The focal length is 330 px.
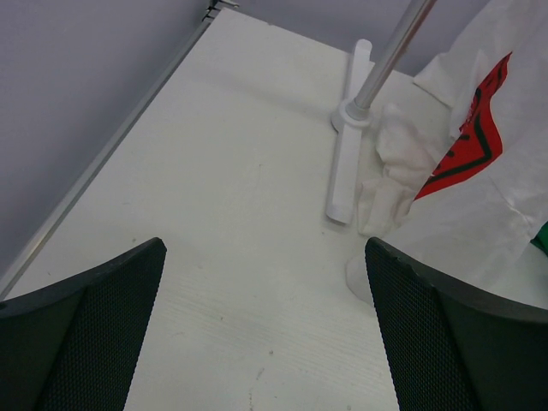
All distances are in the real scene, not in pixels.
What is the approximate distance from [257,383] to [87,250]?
22.7 centimetres

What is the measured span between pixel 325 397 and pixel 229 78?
17.99 inches

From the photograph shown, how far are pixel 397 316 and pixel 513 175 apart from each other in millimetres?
177

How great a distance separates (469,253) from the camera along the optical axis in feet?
0.855

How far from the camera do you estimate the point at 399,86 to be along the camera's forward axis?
1.925 ft

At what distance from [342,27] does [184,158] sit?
40.4 centimetres

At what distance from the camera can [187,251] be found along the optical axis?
37.8cm

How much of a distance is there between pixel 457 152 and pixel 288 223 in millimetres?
204

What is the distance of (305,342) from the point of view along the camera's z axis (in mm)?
352

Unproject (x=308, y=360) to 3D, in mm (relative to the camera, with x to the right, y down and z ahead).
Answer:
(30, 158, 343)

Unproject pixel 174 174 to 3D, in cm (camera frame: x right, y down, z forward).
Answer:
(-13.3, -4.3, 42.3)

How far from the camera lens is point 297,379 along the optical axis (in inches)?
13.11

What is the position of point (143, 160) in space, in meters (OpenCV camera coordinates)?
(-0.174, -0.061, 0.425)

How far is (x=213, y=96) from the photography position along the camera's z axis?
1.641 feet

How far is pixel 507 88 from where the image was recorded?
302 millimetres

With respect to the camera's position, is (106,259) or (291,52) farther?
(291,52)

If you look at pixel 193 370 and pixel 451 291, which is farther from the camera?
pixel 193 370

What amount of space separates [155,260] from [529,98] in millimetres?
321

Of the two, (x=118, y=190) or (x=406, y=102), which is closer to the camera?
(x=118, y=190)

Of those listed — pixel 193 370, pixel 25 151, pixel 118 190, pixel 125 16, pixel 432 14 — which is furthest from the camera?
pixel 432 14

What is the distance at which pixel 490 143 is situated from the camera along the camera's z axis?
31.8 centimetres

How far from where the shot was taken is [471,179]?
0.261 meters

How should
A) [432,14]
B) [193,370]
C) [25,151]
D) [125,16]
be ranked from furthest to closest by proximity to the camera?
[432,14], [125,16], [25,151], [193,370]
